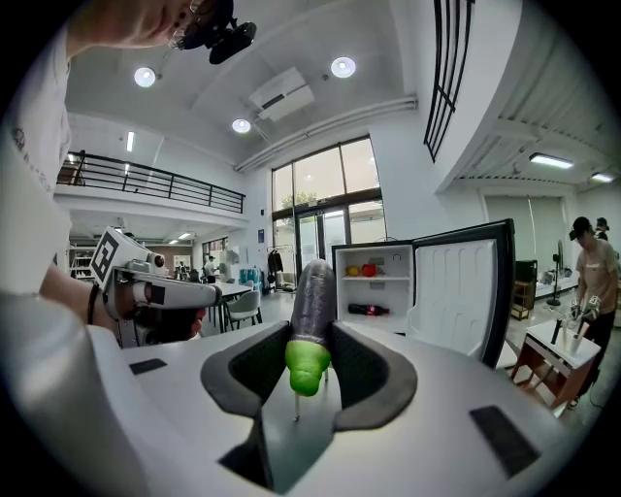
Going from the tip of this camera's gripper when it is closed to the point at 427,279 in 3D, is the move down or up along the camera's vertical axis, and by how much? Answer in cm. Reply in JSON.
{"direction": "down", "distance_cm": 6.0}

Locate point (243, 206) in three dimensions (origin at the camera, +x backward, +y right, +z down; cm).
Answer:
(-513.0, -258.7, -159.8)

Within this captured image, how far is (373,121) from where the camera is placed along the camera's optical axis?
3122 mm

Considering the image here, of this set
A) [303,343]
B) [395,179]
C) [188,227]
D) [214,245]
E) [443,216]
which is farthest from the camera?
[214,245]

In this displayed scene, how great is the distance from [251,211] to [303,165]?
237.6cm

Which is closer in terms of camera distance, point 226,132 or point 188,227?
point 226,132

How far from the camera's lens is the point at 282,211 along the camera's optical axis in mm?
4697

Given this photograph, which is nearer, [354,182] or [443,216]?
[443,216]

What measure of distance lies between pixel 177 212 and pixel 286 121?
4.256 meters

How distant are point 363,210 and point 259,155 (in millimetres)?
3948

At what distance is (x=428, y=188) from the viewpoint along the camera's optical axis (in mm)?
2565

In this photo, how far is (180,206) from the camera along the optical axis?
3.218 meters

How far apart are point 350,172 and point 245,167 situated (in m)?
3.821

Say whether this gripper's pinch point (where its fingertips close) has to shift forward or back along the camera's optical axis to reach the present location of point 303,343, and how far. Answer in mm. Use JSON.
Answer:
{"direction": "back", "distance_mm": 18}

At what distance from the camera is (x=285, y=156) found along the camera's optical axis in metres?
4.507

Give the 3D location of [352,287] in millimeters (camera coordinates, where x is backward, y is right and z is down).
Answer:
(-914, 268, 256)

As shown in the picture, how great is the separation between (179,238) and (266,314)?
17.115ft

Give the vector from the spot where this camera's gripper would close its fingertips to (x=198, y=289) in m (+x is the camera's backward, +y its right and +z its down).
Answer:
(-0.025, -0.114, -0.009)

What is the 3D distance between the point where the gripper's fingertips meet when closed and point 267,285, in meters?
4.682

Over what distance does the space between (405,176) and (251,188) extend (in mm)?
4912

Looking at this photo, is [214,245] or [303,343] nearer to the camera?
[303,343]

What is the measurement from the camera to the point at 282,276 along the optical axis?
4.649 m

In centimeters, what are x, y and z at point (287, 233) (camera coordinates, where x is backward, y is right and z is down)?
(-462.8, -76.2, -48.2)

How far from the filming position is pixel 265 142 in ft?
14.342

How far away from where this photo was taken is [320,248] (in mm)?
4162

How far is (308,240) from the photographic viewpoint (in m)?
4.351

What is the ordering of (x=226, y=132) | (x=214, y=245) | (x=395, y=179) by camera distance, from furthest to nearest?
(x=214, y=245)
(x=226, y=132)
(x=395, y=179)
